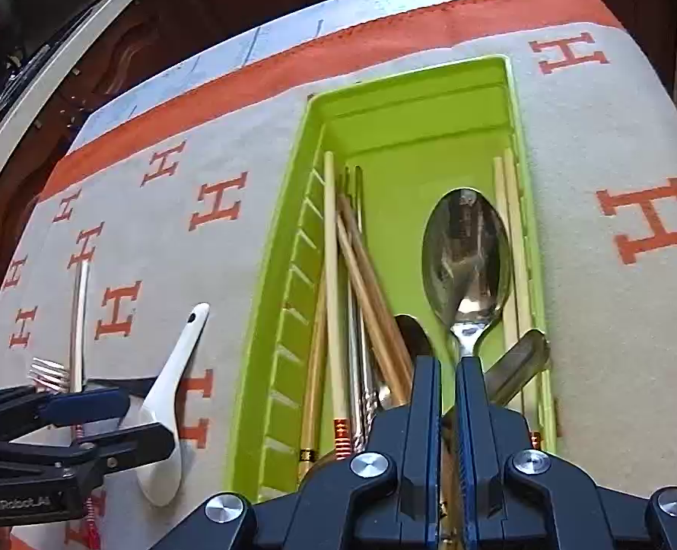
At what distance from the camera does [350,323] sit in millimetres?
205

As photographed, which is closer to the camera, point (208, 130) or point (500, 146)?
point (500, 146)

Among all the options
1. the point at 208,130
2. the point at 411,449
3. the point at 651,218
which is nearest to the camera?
the point at 411,449

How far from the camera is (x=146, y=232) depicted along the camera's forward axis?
35.8cm

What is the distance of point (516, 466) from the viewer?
74 mm

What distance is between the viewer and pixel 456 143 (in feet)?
0.848

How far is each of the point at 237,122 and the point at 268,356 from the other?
0.255 m

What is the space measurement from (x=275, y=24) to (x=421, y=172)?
0.349 meters

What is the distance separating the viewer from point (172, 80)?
53.3cm

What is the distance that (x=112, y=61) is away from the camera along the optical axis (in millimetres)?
780

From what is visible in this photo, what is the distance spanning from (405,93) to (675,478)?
0.770ft

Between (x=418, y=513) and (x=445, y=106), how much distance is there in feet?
0.749

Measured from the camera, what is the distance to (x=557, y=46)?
27.1cm

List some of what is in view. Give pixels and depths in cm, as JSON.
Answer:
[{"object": "green tray", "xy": [408, 87], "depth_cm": 24.6}, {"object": "small metal spoon", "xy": [414, 336], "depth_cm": 20.2}, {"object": "large spoon", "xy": [465, 254], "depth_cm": 19.1}]

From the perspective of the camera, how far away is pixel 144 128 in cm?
47.5

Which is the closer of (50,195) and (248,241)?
(248,241)

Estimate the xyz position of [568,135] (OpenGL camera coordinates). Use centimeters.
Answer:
(12.5, 7.8, -22.9)

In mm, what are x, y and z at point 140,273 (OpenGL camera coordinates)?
(-152, 0, -334)
